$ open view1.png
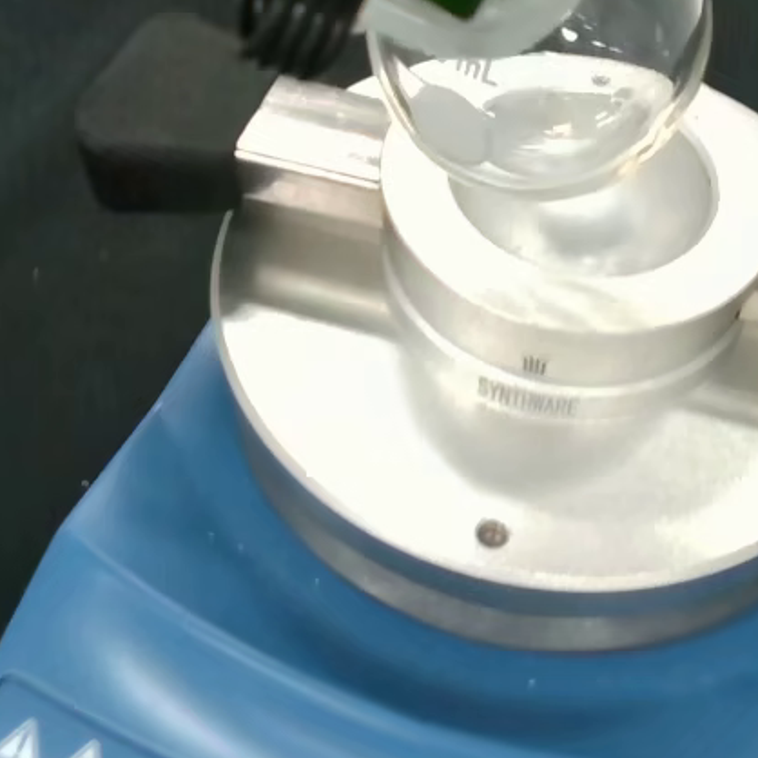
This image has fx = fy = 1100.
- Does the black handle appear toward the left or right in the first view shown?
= left
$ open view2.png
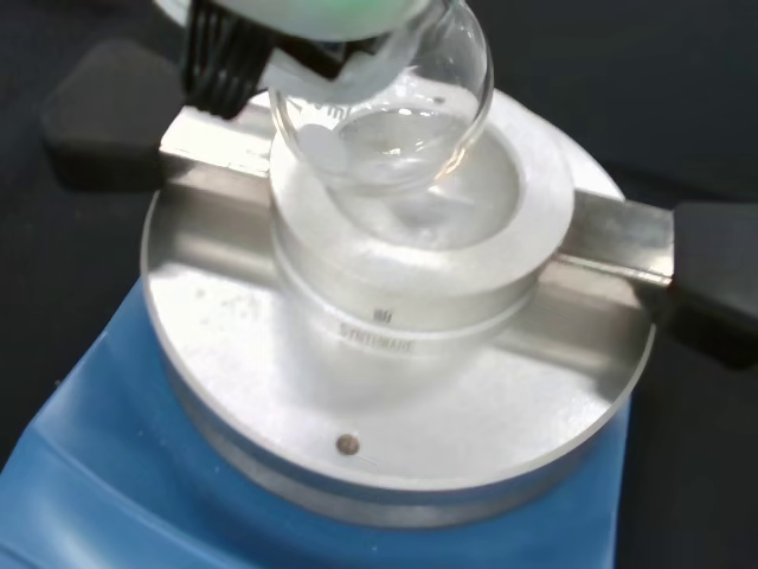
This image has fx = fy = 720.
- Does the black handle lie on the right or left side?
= left
